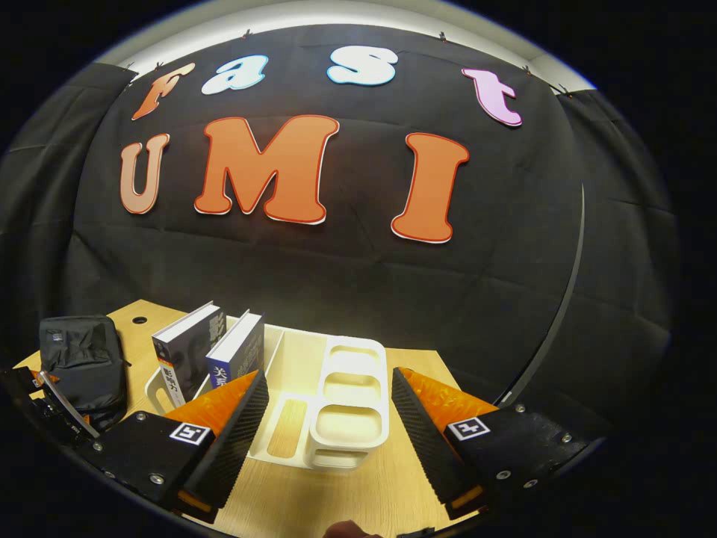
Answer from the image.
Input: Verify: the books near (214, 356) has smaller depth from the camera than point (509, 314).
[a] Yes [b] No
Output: a
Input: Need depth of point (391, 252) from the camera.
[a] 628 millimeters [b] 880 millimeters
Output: a
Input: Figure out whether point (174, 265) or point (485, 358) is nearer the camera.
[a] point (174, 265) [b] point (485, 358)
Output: a
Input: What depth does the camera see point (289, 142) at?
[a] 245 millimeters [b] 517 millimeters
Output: b
